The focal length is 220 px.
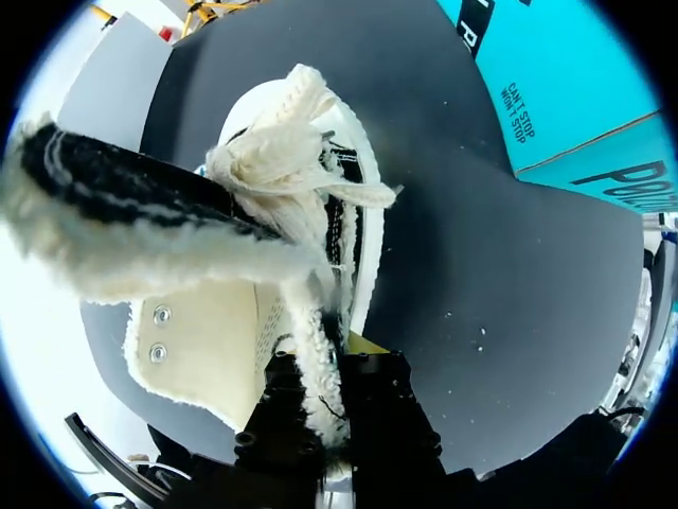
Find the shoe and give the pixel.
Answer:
[224, 339]

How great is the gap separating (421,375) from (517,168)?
0.174m

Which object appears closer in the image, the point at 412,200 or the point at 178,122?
the point at 412,200

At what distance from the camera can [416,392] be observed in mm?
145

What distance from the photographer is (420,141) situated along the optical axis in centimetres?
13.7

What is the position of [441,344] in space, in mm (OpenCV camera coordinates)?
(75, 68, 141)

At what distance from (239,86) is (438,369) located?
297 mm

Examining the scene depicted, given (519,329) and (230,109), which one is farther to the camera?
(230,109)

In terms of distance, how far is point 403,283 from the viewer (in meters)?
0.143

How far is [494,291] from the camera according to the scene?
0.442 feet

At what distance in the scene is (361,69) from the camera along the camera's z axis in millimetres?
138

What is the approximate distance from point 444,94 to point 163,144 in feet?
0.900

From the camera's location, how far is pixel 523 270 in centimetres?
13.1

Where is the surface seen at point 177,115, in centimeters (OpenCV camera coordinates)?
(-17.5, -14.8, 16.1)

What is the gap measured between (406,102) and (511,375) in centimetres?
25.0

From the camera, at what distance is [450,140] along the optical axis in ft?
0.439

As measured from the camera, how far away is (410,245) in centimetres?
14.1
